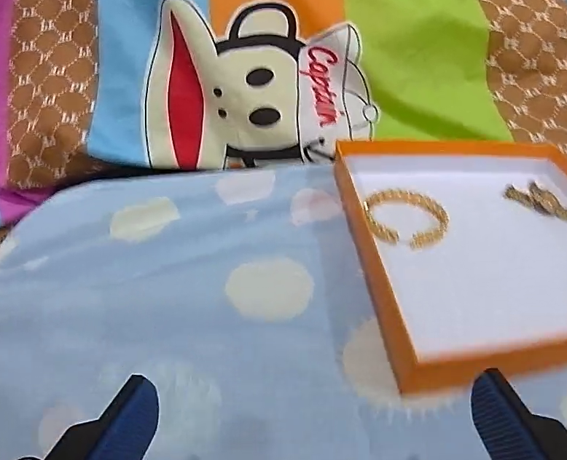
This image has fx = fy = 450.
Q: Which lies at a shorter distance from the camera: the blue bedsheet @ (181, 289) or the spot at (348, 355)?
A: spot at (348, 355)
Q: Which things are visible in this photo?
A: The photo shows a light blue spotted cloth, an orange-rimmed white tray holding gold-coloured items, a colourful fabric with a cartoon face, and two dark gripper tips.
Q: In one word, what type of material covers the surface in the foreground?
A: Fabric
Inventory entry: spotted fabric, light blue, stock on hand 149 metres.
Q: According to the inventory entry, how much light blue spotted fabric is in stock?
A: The entry records 149 metres of light blue spotted fabric in stock.
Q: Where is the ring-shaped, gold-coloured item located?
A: It is inside the white tray with the orange rim.
